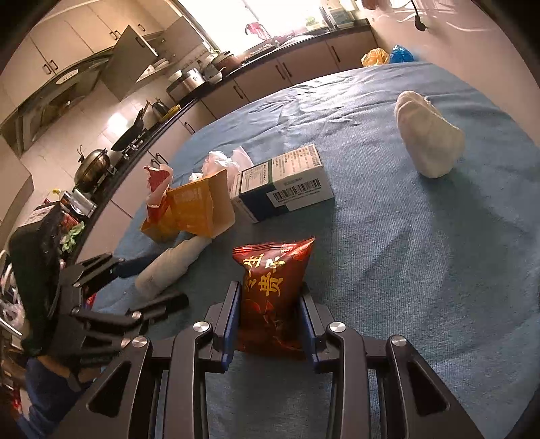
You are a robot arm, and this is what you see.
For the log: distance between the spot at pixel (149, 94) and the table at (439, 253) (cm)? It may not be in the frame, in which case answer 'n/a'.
239.2
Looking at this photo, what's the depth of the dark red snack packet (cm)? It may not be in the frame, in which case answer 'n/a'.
9.7
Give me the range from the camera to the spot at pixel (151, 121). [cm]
151.1
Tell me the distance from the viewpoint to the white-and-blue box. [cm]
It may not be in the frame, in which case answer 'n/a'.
14.9
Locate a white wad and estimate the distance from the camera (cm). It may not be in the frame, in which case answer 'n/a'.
(429, 138), 9.9 centimeters
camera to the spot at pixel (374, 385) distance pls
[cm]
7.3
